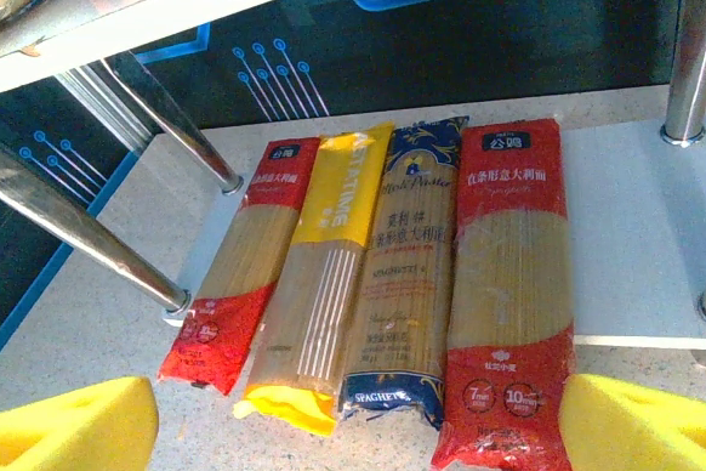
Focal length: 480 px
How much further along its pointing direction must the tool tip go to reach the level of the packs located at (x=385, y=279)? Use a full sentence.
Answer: The packs located at (x=385, y=279) lie ahead of the gripper tips, along the gripper axis, by 250 mm.
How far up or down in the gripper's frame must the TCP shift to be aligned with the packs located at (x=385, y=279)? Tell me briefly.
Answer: Move the gripper 134 mm down.
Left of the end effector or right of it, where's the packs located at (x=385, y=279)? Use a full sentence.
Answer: To line up with the packs located at (x=385, y=279), the gripper must shift right.
